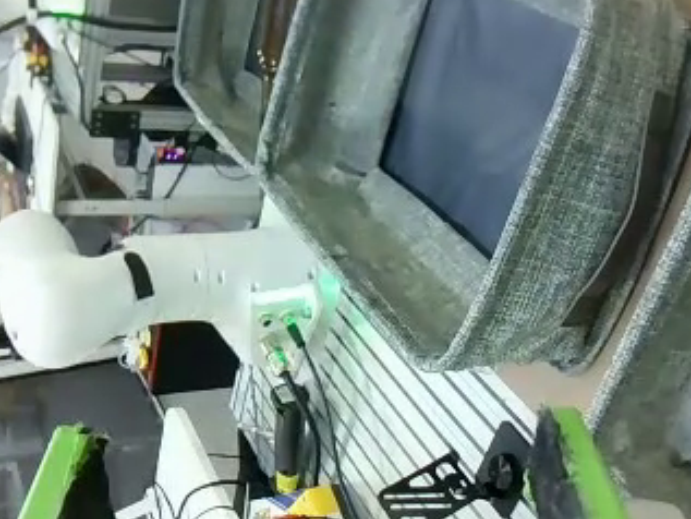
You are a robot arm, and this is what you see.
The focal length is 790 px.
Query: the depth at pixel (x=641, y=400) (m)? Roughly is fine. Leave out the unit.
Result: 0.36
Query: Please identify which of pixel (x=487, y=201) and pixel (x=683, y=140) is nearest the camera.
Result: pixel (x=683, y=140)
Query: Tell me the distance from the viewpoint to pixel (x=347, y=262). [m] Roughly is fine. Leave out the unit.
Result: 0.50
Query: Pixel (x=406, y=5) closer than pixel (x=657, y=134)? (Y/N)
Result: N
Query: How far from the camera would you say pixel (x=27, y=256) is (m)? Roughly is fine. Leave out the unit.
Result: 0.83
